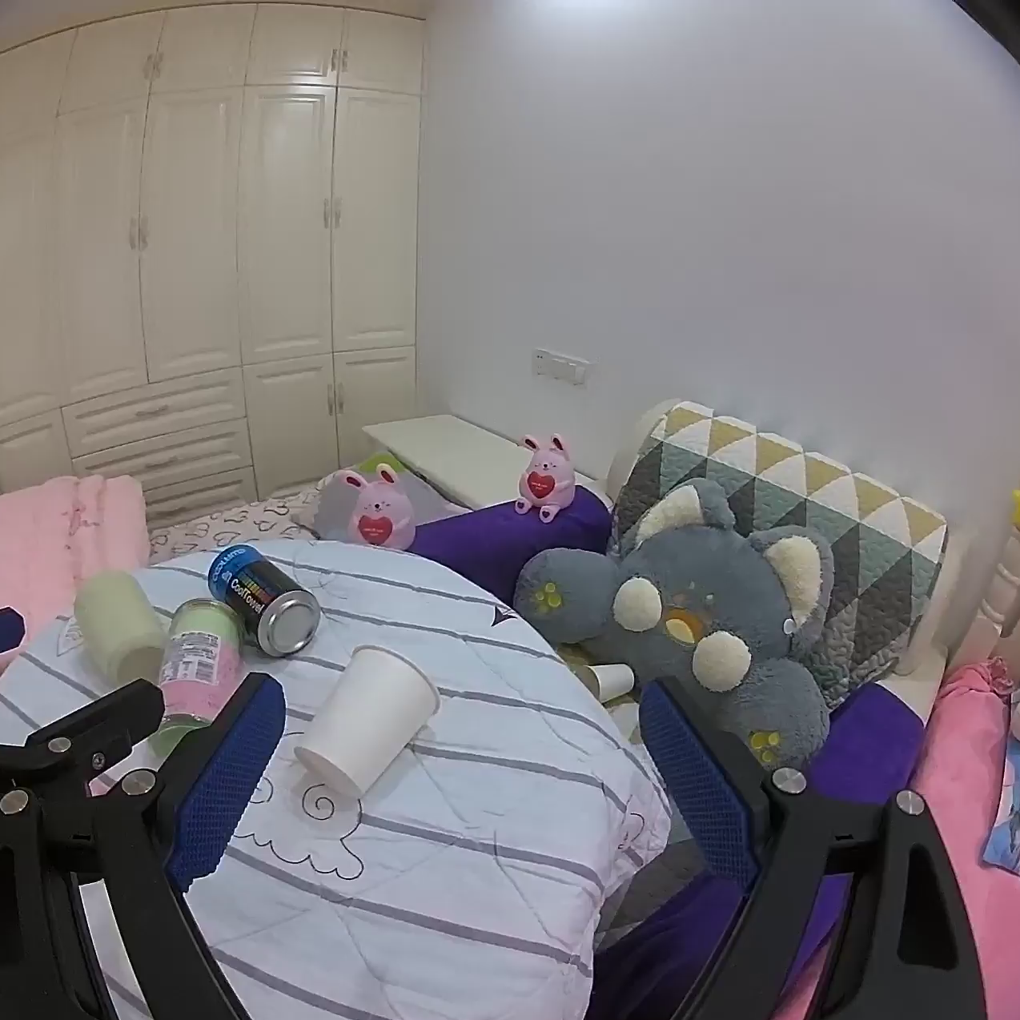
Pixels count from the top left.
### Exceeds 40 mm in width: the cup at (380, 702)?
Yes.

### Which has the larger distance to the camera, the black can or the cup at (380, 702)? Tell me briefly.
Farther: the black can

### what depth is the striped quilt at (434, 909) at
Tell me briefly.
Somewhere near 224 mm.

